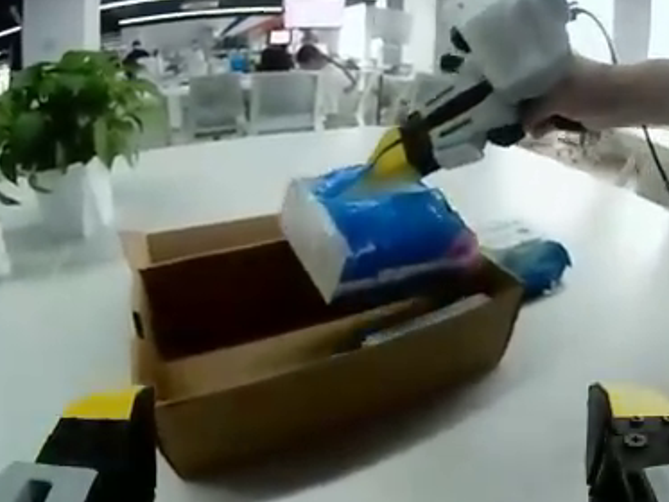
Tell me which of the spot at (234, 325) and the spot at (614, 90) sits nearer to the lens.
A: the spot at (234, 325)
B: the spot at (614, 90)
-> B
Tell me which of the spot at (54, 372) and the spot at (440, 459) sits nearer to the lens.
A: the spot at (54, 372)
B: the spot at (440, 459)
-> B
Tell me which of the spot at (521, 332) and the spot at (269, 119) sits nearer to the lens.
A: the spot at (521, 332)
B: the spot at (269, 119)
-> A
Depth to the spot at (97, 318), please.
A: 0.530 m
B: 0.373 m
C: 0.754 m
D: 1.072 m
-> B
